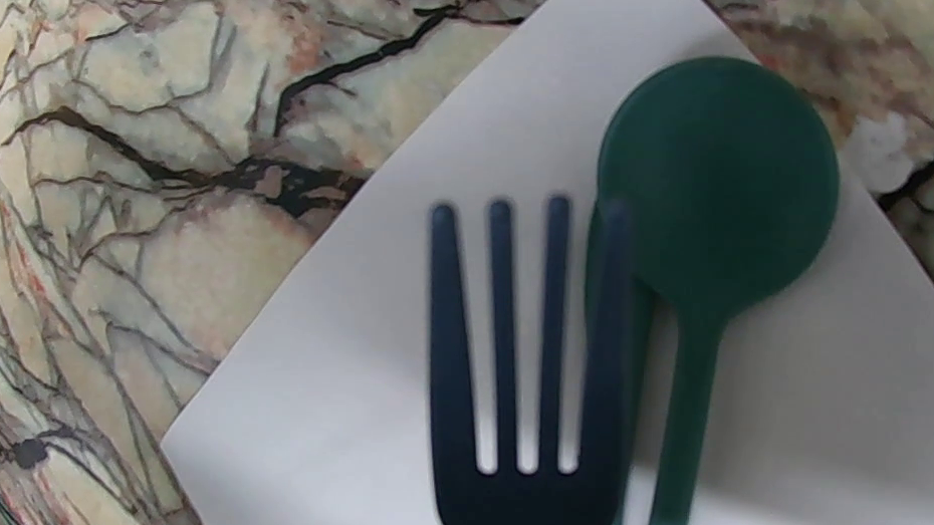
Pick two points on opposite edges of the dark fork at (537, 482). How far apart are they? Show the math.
True span ≈ 2.3 cm
Endpoints: (434, 481), (622, 484)
Apparent span = √((622 − 434)² + (484 − 481)²) = 188 px
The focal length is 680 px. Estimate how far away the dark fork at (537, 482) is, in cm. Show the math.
Depth = focal length × true span ÷ apparent span = 680 × 2.3 ÷ 188 = 8.3 cm
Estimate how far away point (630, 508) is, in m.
0.133
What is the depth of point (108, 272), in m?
0.195
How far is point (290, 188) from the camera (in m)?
0.158
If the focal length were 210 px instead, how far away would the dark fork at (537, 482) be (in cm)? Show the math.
Depth = focal length × true span ÷ apparent span = 210 × 2.3 ÷ 188 = 2.6 cm
